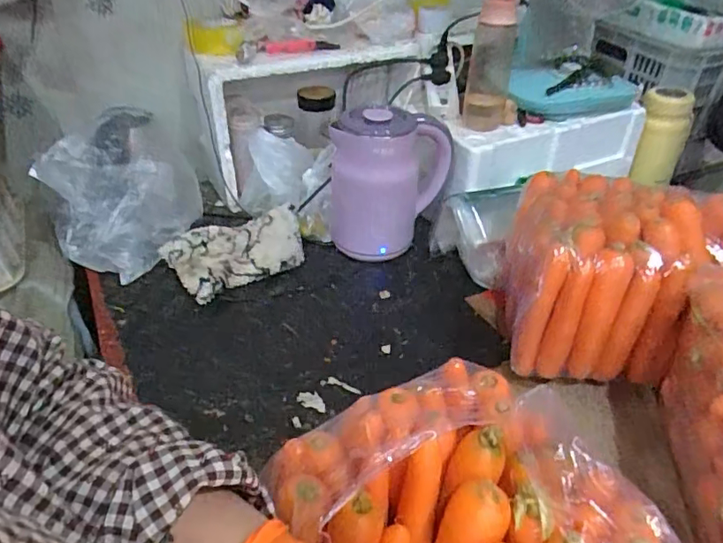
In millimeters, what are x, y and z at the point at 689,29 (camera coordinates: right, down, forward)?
(671, -494, 1099)

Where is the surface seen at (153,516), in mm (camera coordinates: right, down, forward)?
(-100, 117, 258)

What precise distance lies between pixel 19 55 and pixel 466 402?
0.968m

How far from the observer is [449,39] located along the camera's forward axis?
1067mm

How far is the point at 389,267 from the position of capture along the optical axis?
91.3cm

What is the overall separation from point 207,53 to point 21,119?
367 millimetres

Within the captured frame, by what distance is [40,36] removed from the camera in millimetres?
937

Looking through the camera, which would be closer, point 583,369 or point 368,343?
point 583,369

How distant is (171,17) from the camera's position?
991 millimetres

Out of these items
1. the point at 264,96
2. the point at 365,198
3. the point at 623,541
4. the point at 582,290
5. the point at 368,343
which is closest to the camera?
the point at 623,541

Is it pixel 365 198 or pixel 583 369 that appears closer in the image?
pixel 583 369

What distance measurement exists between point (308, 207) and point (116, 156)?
0.336 metres

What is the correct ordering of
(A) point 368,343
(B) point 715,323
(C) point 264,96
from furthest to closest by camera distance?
(C) point 264,96, (A) point 368,343, (B) point 715,323

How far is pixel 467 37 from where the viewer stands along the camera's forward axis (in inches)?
43.07

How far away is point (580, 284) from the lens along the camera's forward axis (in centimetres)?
62.5

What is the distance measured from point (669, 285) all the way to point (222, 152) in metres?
0.774

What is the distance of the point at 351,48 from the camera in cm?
106.1

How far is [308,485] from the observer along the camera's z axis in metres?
0.401

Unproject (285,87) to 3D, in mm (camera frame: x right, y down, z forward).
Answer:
(-151, -365, 1070)

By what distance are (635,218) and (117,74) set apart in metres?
0.931

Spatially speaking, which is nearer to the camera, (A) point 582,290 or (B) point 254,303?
(A) point 582,290

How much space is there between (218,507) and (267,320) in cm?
57.5

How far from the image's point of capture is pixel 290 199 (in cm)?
99.9
